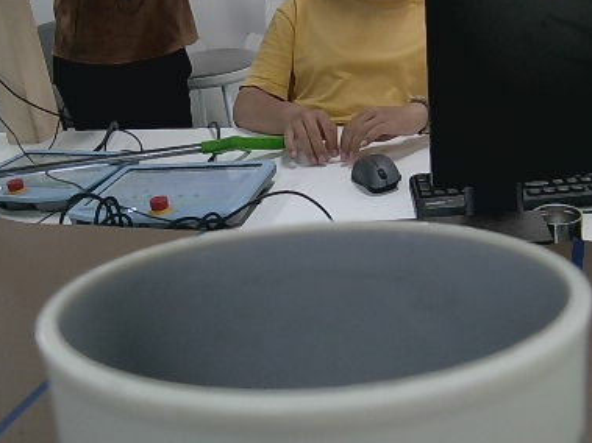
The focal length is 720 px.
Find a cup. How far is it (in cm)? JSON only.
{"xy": [331, 396], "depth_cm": 8.4}
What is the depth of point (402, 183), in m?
1.151
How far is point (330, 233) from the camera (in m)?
0.150
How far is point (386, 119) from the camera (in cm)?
124.2
